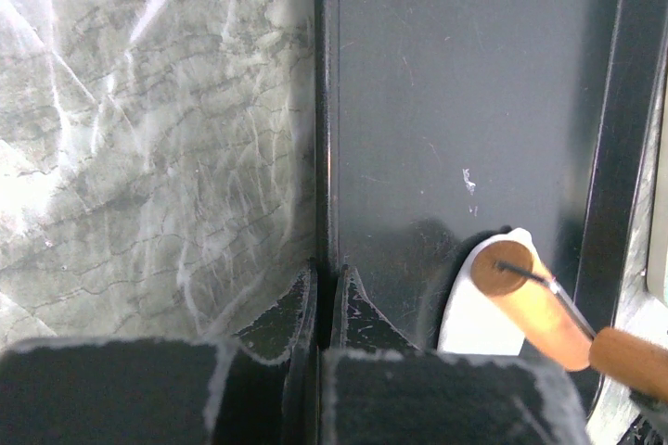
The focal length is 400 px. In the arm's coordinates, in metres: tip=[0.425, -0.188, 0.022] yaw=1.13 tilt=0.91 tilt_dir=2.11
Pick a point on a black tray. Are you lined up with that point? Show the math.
Black tray: at (497, 90)
Where the gripper would land if lowered vertically: (319, 265)
Error right in the image ≈ 0.098 m
Error up in the image ≈ 0.075 m
Image right, in the arm's axes = (cos(yaw), sin(yaw)) = (cos(1.13), sin(1.13)) = (0.427, 0.904)
Image up, in the arm's axes = (-sin(yaw), cos(yaw)) = (-0.904, 0.427)
Move = error right · image right + error up · image up = 0.098 · (0.427, 0.904) + 0.075 · (-0.904, 0.427) = (-0.026, 0.121) m
Target = tip + move = (0.425, -0.188) + (-0.026, 0.121) = (0.399, -0.067) m
Distance to move = √((-0.026)² + 0.121²) = 0.124 m
Lined up (within 0.02 m)? 0.124 ≥ 0.02, so no
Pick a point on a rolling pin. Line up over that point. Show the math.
Rolling pin: at (511, 275)
Where the gripper would land if lowered vertically: (319, 265)
Error right in the image ≈ 0.085 m
Error up in the image ≈ -0.012 m
Image right, in the arm's axes = (cos(yaw), sin(yaw)) = (cos(1.13), sin(1.13)) = (0.427, 0.904)
Image up, in the arm's axes = (-sin(yaw), cos(yaw)) = (-0.904, 0.427)
Move = error right · image right + error up · image up = 0.085 · (0.427, 0.904) + (-0.012) · (-0.904, 0.427) = (0.047, 0.072) m
Target = tip + move = (0.425, -0.188) + (0.047, 0.072) = (0.472, -0.116) m
Distance to move = √(0.047² + 0.072²) = 0.086 m
Lined up before the move (within 0.02 m)? 0.086 ≥ 0.02, so no
